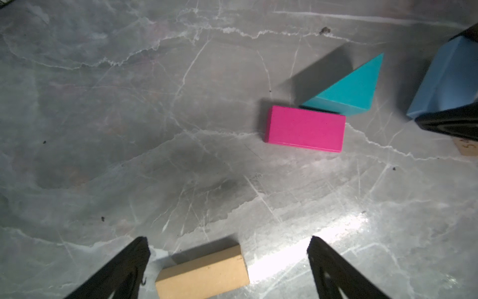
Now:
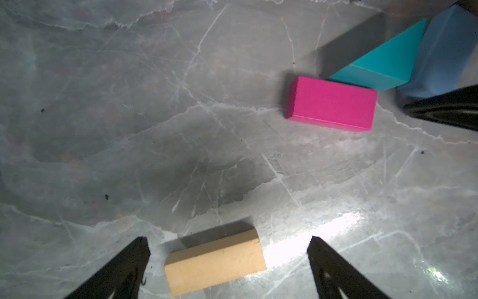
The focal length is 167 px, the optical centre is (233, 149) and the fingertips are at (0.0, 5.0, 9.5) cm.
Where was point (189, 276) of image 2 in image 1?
[178, 291]
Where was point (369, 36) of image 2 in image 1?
[339, 63]
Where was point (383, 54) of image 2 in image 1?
[345, 87]
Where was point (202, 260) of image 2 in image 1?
[190, 276]
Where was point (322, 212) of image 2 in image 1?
[301, 227]
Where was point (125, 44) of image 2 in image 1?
[117, 80]
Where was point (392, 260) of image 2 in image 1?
[371, 271]
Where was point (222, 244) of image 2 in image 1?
[209, 260]
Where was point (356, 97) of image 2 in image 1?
[326, 122]
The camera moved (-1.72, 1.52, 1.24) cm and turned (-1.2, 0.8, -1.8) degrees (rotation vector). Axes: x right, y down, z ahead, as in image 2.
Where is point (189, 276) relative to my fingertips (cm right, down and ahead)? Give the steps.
Same point in image 1: (178, 291)
Lens distortion: small
Without the rotation = (178, 291) rotated by (1.2, -0.8, 1.8) degrees = (172, 284)
Parallax in x = 172 - 189 = -17 px
Pixels from centre = 172 - 233 = -61 px
Depth = (focal length * move right - pixels from centre * move ahead) / parallax = (167 * (-1.72) - (-61) * 1.24) / (-17) = (-287.24 - (-75.64)) / (-17) = -211.6 / (-17) = 12.4 cm
Right of the camera ~ -3.2 cm
Down from the camera ~ 8.8 cm
From the fingertips = (right, down, depth) - fingertips = (-3.2, 8.8, 12.4) - (0.0, 5.0, 9.5) = (-3.2, 3.8, 2.9) cm
Between the fingers? no
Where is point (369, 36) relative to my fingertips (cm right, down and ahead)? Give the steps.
Same point in image 1: (339, 63)
Lens distortion: small
Without the rotation = (339, 63) rotated by (1.2, -0.8, 1.8) degrees = (340, 63)
Parallax in x = 340 - 369 = -29 px
Pixels from centre = 340 - 233 = 107 px
Depth = (focal length * move right - pixels from centre * move ahead) / parallax = (167 * (-1.72) - 107 * 1.24) / (-29) = (-287.24 - 132.68) / (-29) = -419.92 / (-29) = 14.5 cm
Right of the camera ~ 11.9 cm
Down from the camera ~ -9.2 cm
From the fingertips = (right, down, depth) - fingertips = (11.9, -9.2, 14.5) - (0.0, 5.0, 9.5) = (11.9, -14.2, 5.0) cm
Between the fingers? no
